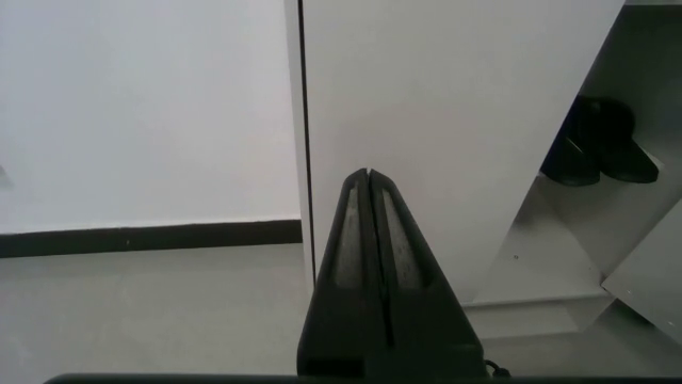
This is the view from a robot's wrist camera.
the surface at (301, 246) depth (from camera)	81.4cm
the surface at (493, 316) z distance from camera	68.7cm
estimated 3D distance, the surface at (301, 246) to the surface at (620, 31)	70.6cm
